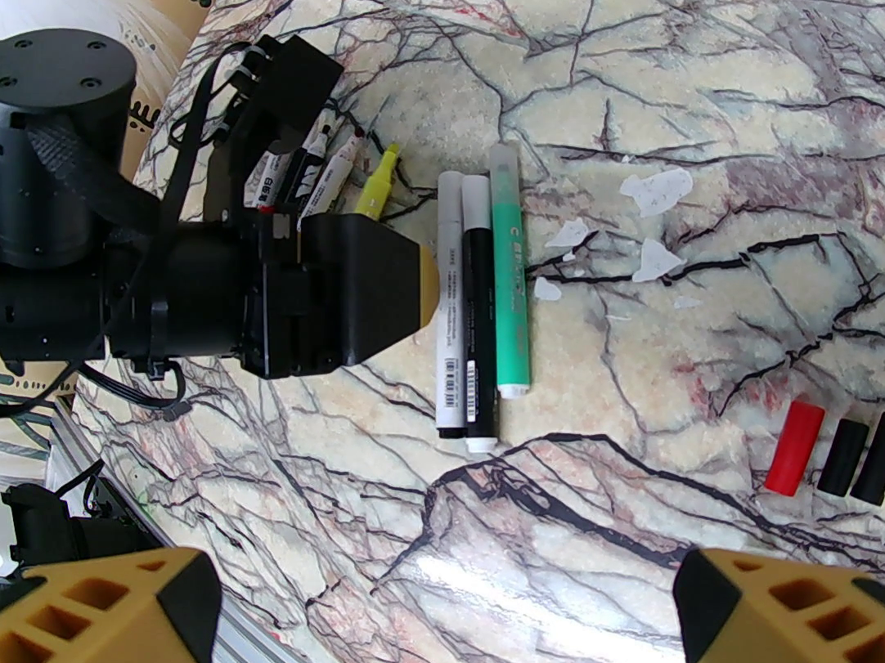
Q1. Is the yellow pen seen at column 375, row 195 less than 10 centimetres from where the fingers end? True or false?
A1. false

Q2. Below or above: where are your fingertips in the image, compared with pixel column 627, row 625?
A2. above

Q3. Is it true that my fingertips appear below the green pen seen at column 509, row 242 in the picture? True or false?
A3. true

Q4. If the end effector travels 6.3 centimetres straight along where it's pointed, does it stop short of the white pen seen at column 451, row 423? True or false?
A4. true

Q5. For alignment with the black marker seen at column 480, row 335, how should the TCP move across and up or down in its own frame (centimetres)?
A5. 1.1 centimetres right, 6.2 centimetres down

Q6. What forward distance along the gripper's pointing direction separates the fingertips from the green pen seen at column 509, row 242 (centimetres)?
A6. 19.4 centimetres

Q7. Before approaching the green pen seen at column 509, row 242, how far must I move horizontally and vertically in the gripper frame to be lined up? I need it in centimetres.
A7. 2.6 centimetres right, 2.5 centimetres down

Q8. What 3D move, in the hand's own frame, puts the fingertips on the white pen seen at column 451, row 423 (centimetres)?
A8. 0.3 centimetres left, 9.7 centimetres down, 14.3 centimetres forward

